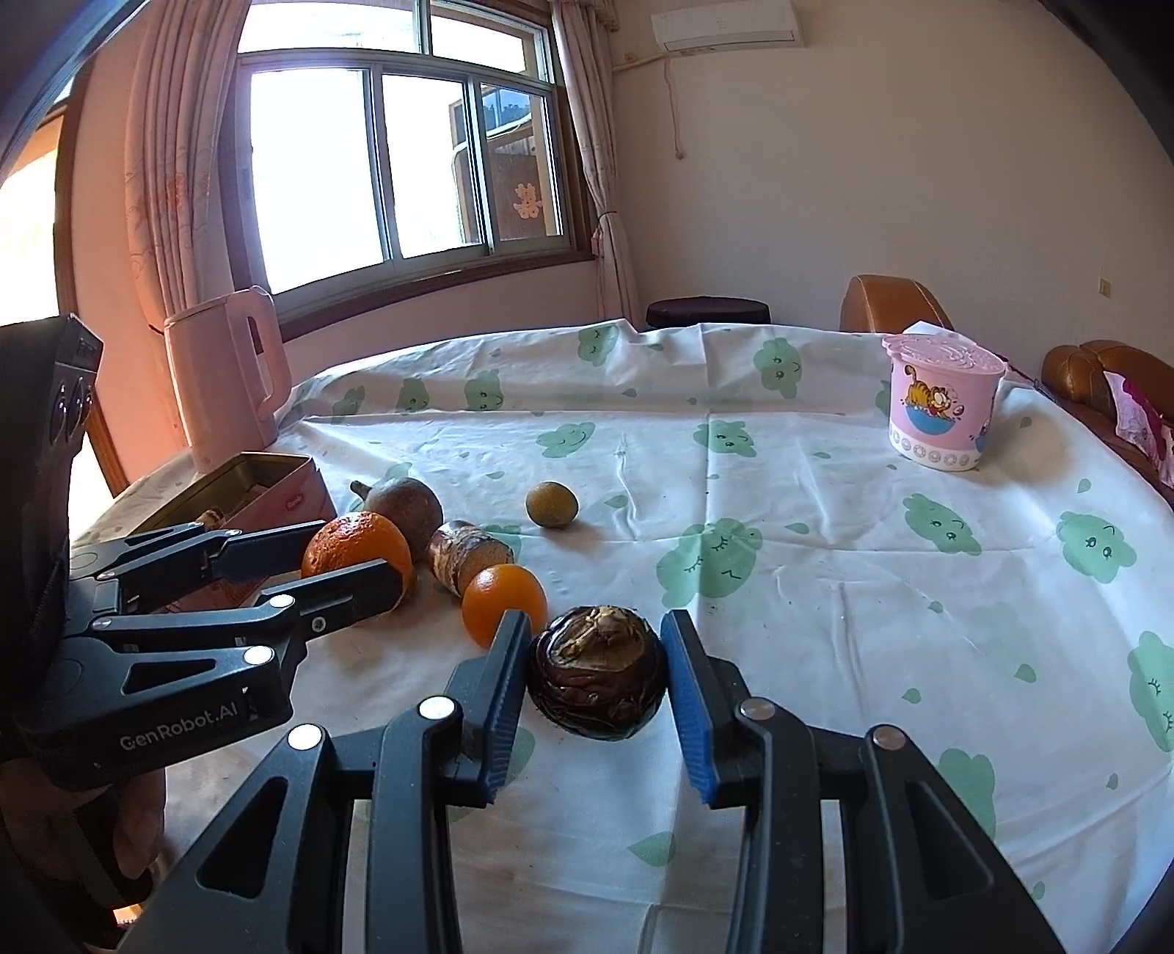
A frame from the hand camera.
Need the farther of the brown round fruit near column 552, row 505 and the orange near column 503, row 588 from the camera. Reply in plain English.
The brown round fruit is farther.

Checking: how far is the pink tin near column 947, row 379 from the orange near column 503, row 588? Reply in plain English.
Around 0.302 metres, point to point.

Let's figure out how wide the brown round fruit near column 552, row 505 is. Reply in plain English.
The brown round fruit near column 552, row 505: about 0.030 metres.

